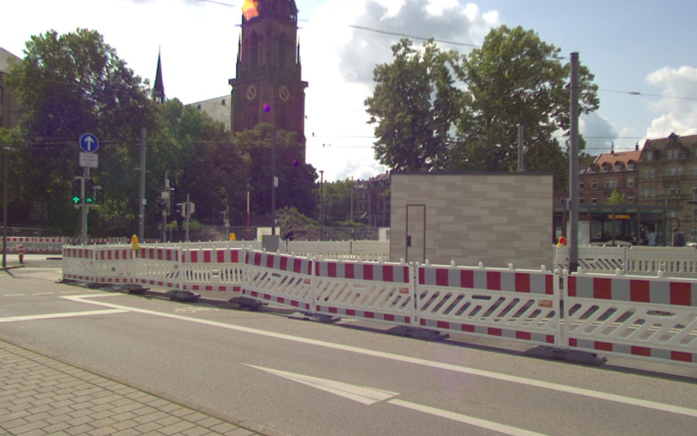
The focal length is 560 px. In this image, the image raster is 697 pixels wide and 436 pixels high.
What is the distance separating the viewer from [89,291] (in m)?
14.5

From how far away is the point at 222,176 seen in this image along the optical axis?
61393 mm

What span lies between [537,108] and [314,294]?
43050 mm

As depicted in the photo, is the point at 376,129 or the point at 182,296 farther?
the point at 376,129

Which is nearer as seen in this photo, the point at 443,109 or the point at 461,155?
the point at 461,155

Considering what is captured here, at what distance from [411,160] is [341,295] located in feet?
126

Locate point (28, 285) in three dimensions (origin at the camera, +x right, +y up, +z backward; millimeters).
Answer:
(-9371, -1926, -16026)

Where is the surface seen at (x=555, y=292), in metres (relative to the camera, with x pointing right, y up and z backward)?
(2.61, -0.91, -7.20)

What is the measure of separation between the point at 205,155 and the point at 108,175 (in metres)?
11.2

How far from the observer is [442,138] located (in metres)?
50.8

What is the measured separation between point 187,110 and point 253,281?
50.5 metres

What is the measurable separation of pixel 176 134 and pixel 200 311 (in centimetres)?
5928

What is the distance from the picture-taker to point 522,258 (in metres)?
12.9

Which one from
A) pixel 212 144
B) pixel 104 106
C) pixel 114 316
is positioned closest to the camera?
pixel 114 316

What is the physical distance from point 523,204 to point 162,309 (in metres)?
8.18

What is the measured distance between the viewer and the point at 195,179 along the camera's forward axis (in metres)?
67.0

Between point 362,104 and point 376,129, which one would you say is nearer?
point 376,129

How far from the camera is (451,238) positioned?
42.8 ft

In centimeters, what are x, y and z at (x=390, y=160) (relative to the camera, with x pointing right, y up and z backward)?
(409, 538, -5480)

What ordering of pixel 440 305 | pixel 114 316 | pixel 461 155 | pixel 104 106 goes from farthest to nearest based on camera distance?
pixel 104 106 > pixel 461 155 > pixel 440 305 > pixel 114 316

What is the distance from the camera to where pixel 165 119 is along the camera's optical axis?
6182cm

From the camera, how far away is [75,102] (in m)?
49.6

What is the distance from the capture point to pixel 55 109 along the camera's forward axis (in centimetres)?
5182
